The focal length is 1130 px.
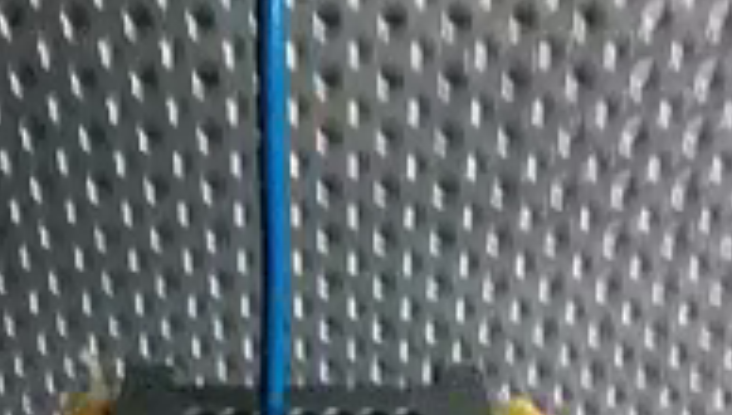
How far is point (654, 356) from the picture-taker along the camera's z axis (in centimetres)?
43.4

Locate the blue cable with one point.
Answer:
(273, 73)

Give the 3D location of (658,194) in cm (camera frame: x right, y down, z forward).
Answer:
(9.9, -0.4, 39.5)

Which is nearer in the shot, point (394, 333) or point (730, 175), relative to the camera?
point (730, 175)

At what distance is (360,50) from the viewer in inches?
14.50

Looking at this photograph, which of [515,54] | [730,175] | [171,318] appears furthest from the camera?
[171,318]

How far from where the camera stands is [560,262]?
0.41 meters

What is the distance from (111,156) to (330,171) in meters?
0.07

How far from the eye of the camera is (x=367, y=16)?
35.9 centimetres

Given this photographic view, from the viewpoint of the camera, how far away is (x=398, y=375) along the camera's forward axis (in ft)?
1.44

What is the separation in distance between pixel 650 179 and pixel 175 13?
16.7 centimetres

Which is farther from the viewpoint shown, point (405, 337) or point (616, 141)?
point (405, 337)

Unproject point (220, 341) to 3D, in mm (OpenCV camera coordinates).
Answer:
(-56, 51, 430)

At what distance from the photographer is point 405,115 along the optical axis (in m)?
0.38

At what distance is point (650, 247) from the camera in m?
0.41

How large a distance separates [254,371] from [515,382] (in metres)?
0.10

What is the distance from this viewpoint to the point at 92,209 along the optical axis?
397 millimetres

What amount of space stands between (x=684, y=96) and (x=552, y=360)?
4.53 inches
